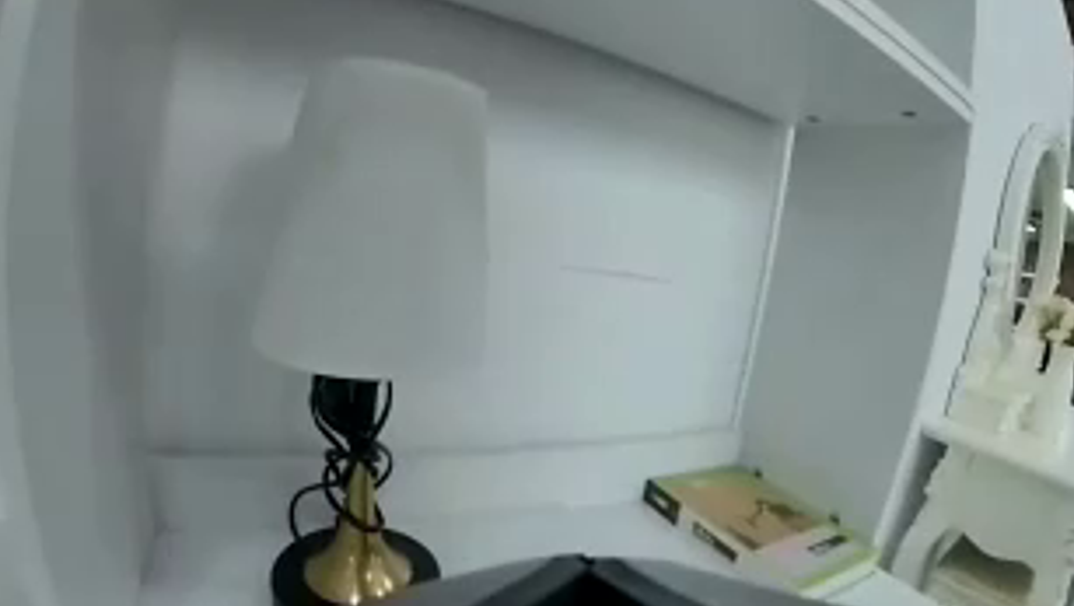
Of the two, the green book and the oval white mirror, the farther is the oval white mirror.
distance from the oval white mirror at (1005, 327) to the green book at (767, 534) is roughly 116.9 cm
